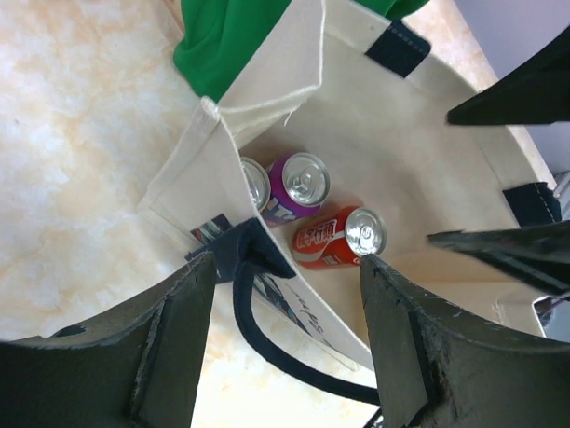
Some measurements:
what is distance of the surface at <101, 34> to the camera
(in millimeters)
411 millimeters
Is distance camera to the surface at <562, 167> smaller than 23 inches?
nope
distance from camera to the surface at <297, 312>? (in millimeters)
279 millimeters
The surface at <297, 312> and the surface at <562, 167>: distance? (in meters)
0.812 meters
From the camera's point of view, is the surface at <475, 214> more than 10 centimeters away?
yep
